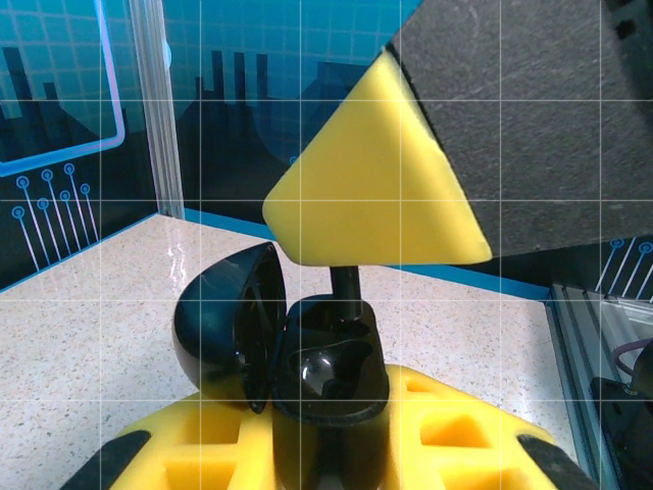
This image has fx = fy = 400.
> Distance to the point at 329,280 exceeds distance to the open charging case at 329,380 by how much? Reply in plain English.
52.7 cm.
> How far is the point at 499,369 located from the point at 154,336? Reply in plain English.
It comes to 40.5 cm.
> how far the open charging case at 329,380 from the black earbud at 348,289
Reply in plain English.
Best guess: 2.0 cm.
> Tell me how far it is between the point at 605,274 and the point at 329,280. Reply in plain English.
Roughly 41.6 cm in a straight line.
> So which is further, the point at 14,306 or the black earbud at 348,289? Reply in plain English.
The point at 14,306 is deeper.
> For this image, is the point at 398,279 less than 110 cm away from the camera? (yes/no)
yes
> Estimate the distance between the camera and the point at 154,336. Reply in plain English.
Its depth is about 47.2 cm.
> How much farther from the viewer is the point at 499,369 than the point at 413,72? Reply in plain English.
Around 39.9 cm deeper.
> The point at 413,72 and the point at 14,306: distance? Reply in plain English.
Just about 62.0 cm.
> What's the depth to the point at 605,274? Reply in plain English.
Depth: 59.0 cm.
